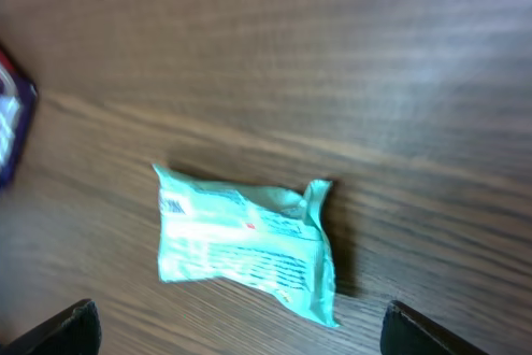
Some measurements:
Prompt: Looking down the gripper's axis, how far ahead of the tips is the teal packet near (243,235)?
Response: 89 mm.

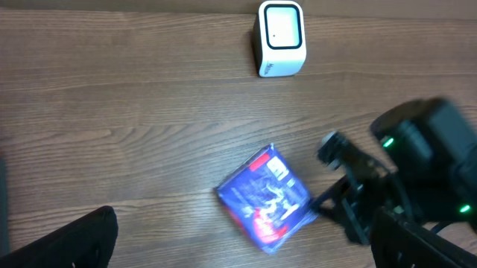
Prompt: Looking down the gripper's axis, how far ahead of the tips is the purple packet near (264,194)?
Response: 214 mm.

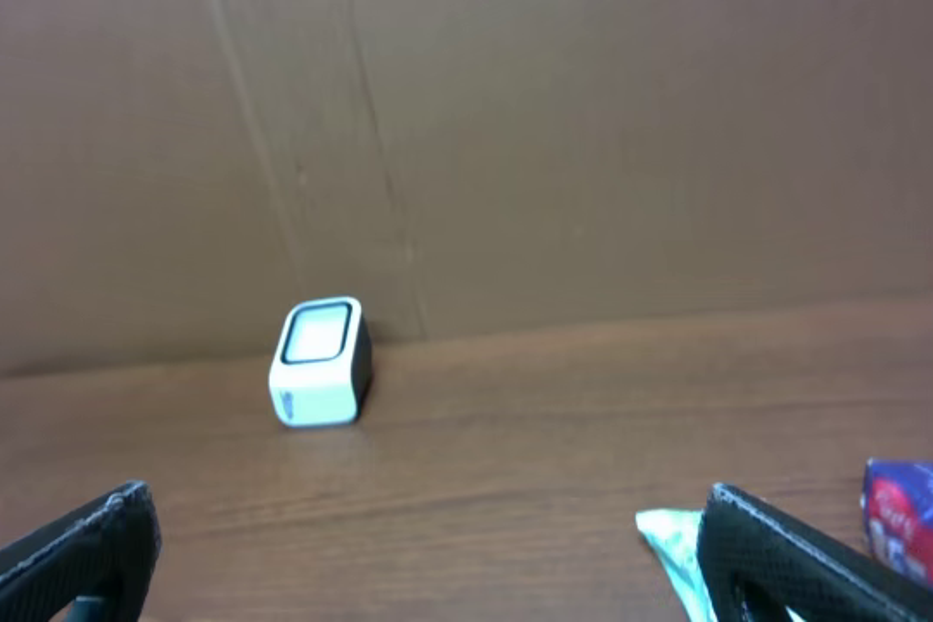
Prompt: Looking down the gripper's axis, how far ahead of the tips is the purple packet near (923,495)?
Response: 151 mm.

